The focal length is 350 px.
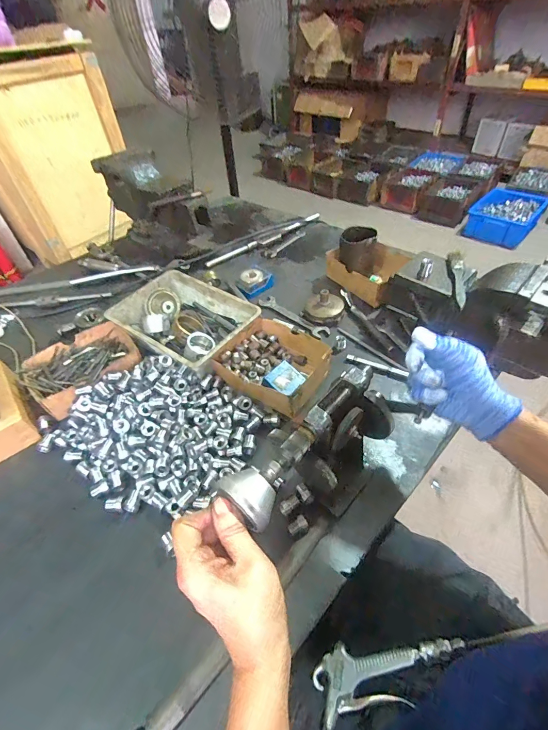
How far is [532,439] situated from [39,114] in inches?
85.34

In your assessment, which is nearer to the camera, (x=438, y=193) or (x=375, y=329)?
(x=375, y=329)

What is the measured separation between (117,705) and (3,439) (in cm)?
36.8

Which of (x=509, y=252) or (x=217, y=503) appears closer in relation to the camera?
(x=217, y=503)

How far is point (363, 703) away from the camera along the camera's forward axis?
395mm

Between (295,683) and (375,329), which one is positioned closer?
(295,683)

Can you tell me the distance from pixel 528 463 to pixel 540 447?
2.5cm

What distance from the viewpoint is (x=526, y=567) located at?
919mm

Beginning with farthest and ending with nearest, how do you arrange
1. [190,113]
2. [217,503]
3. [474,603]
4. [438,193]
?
[438,193] > [190,113] > [474,603] > [217,503]

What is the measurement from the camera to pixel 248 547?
255 millimetres

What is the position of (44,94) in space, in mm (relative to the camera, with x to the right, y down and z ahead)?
(-1011, -1193, 1537)

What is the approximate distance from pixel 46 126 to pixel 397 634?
2.22 metres

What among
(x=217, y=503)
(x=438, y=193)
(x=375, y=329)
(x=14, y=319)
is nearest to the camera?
(x=217, y=503)

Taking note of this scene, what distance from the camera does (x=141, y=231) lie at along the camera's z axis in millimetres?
964

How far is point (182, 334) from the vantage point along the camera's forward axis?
610 millimetres

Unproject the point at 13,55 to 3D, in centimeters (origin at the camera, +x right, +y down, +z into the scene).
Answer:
(-105.8, -125.5, 141.5)

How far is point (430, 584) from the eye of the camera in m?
0.45

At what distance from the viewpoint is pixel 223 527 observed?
265 mm

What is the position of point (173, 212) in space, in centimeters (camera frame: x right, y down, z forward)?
(-26.7, -40.5, 92.7)

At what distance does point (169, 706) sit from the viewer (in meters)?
0.32

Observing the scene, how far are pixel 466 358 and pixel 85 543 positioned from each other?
0.52 metres

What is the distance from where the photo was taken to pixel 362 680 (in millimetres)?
410

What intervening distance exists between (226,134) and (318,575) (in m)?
1.57
